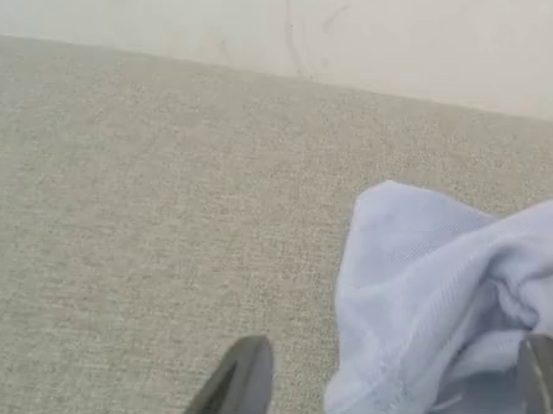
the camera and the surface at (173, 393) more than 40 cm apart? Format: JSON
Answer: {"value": false}
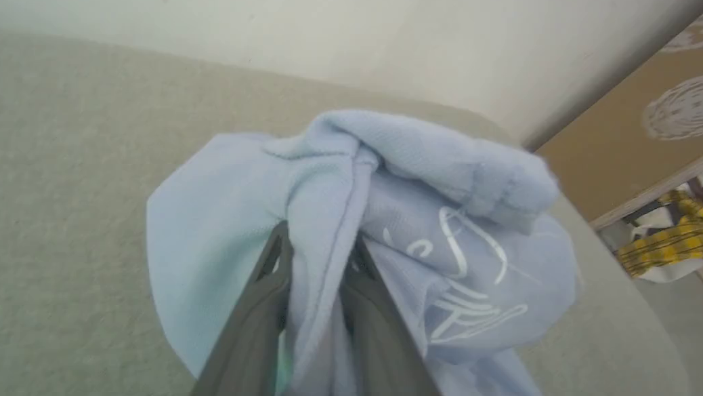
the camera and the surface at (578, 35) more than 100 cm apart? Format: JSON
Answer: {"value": false}
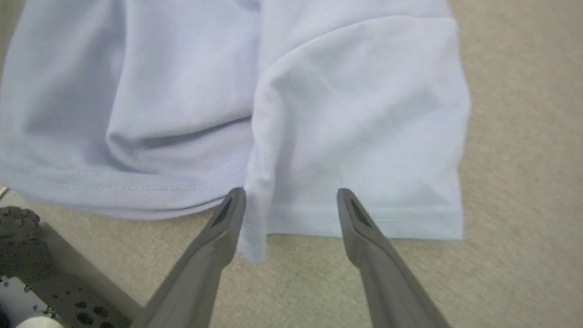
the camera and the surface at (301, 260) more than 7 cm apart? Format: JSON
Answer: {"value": true}
